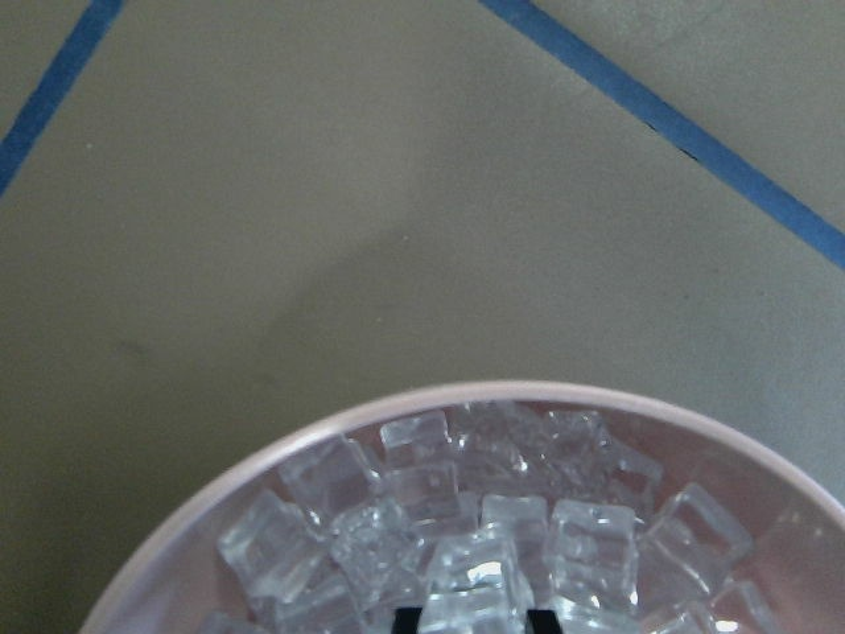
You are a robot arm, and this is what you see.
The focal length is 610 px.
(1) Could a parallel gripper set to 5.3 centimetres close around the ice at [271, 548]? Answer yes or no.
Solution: yes
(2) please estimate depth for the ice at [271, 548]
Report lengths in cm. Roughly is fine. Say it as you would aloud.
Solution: eighteen centimetres
